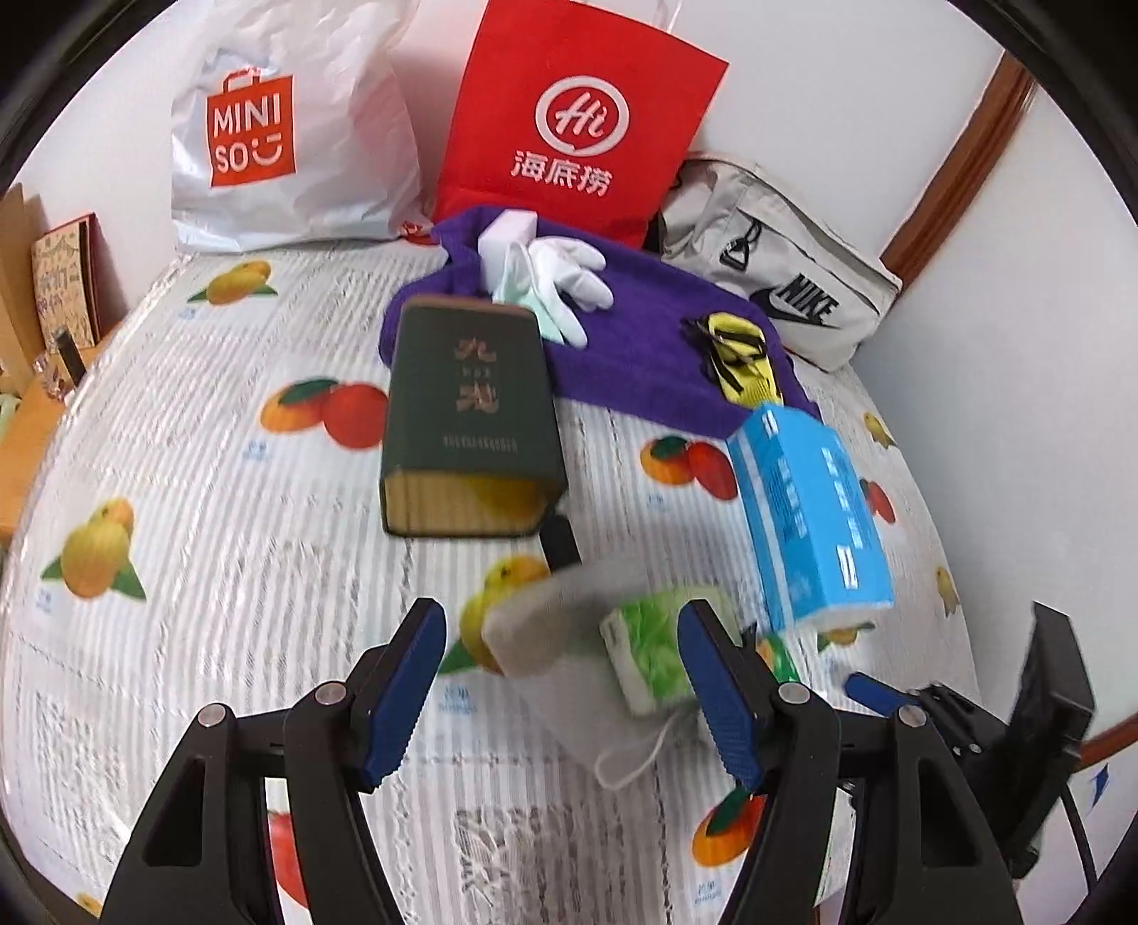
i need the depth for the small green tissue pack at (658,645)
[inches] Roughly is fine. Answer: 8 inches.
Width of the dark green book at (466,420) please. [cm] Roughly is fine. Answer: 8 centimetres.
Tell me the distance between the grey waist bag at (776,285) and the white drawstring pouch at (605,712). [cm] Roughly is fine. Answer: 46 centimetres.
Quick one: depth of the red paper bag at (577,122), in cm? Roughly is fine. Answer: 29 centimetres.
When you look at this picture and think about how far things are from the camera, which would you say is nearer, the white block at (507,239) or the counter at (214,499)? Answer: The counter.
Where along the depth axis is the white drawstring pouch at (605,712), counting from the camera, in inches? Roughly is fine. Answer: 8 inches.
